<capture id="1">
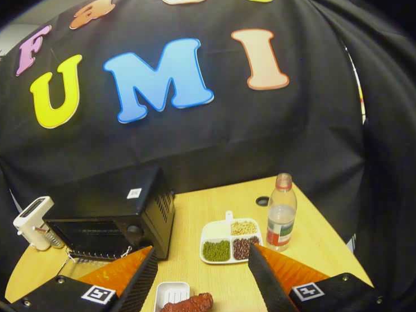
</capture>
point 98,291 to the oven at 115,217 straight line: 30.4 centimetres
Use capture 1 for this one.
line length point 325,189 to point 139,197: 70.4 centimetres
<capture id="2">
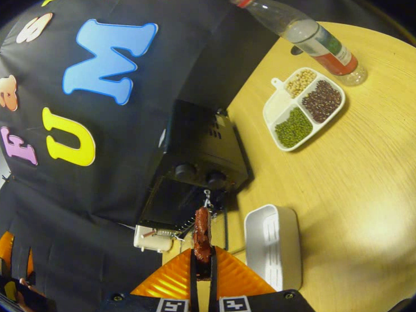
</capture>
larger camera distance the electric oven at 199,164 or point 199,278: The electric oven at 199,164
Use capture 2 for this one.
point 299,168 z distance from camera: 25.7 centimetres
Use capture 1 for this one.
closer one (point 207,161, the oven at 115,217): The oven at 115,217
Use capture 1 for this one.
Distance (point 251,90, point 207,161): 32.9 centimetres
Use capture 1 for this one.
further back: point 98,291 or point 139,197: Point 139,197
